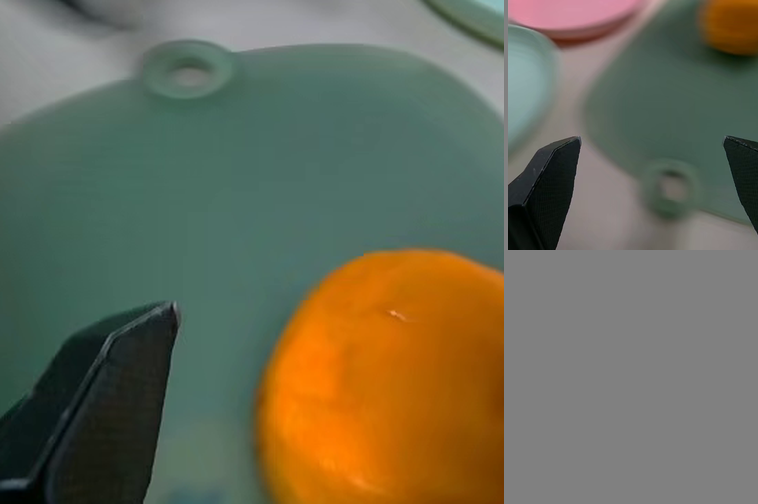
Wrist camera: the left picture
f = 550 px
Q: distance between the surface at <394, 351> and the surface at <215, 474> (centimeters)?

Just about 6.2 centimeters.

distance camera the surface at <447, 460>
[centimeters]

Close to 8.2 centimeters.

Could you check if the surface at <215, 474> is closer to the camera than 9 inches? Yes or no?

Yes.

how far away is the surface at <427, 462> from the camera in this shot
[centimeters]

8.2 centimeters, roughly.

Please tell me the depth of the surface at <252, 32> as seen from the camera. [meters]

It's 0.240 meters away.

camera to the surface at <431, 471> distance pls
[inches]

Looks like 3.2 inches.

